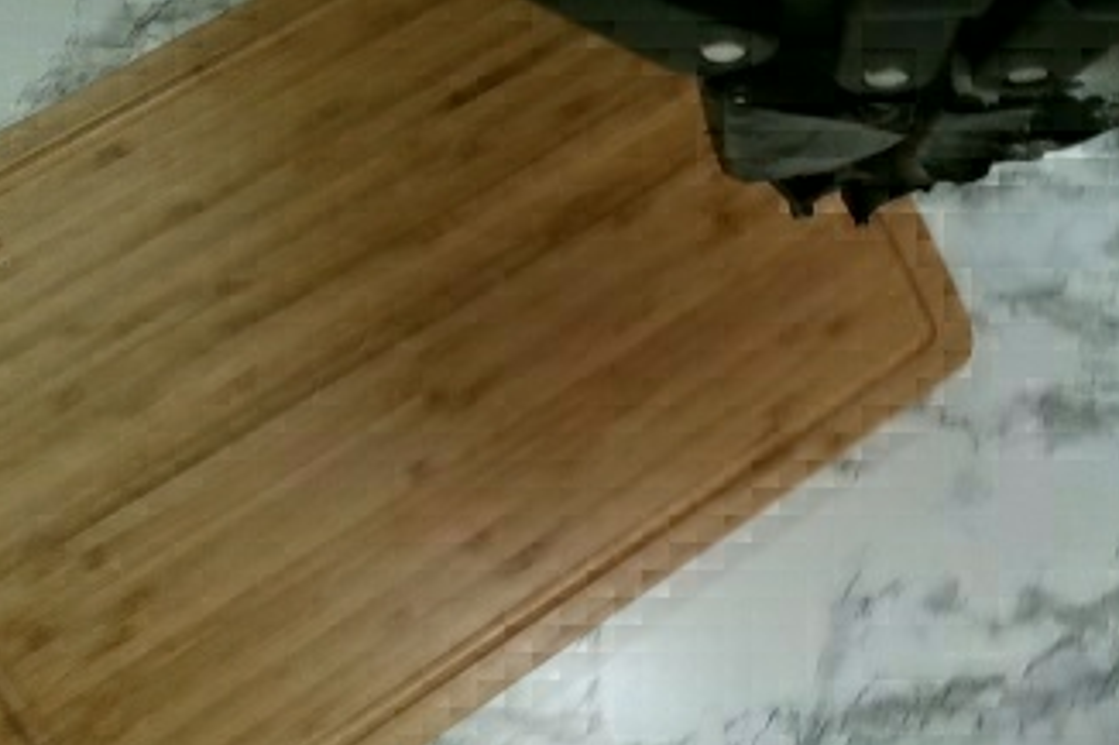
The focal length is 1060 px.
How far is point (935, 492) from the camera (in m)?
0.446
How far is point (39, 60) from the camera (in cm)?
44.9
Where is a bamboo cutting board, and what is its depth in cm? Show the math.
Location: (379, 351)
Opposite edges: (175, 46), (549, 650)
Size in pixels = sqrt((549 - 175)^2 + (650 - 46)^2) = 710 px
Real size: about 29.2 cm
Distance from the camera = focal length * real size / size in pixels = 1060 * 29.2 / 710 = 43.6 cm
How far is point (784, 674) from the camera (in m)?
0.423
